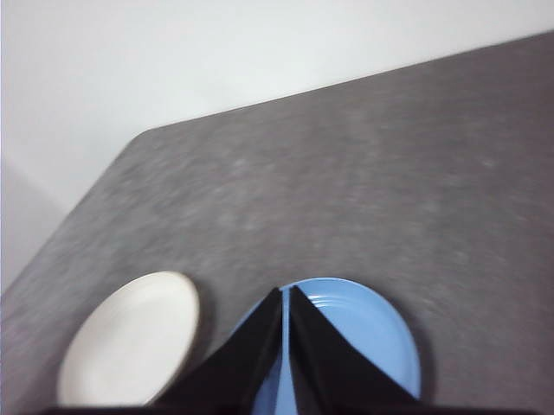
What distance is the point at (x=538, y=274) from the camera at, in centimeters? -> approximately 35.3 cm
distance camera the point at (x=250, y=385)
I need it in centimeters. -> approximately 7.2 cm
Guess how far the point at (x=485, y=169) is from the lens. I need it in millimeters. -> approximately 460 mm
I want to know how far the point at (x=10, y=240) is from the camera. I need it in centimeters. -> approximately 132.5 cm
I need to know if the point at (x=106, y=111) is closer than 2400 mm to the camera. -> yes
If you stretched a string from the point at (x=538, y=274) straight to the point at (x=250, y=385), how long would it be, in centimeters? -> approximately 36.8 cm
